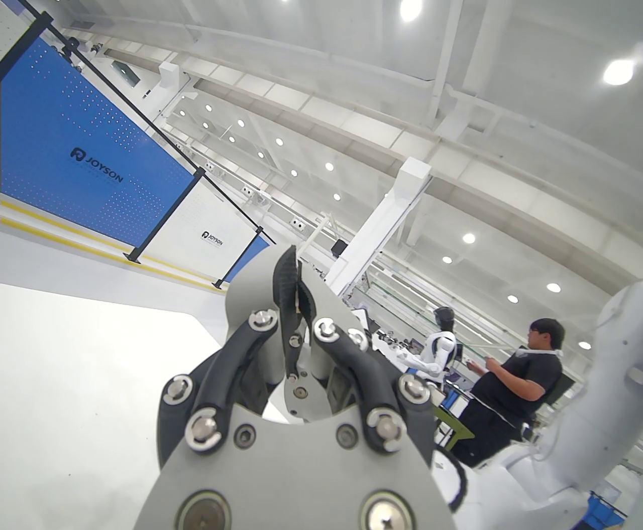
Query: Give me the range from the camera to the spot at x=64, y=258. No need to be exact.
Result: 153 cm, roughly.
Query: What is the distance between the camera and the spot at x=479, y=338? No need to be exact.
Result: Maybe 586 cm.
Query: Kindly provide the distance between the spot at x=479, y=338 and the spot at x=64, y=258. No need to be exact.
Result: Somewhere around 764 cm.
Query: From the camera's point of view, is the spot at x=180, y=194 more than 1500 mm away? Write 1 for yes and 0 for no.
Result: 1
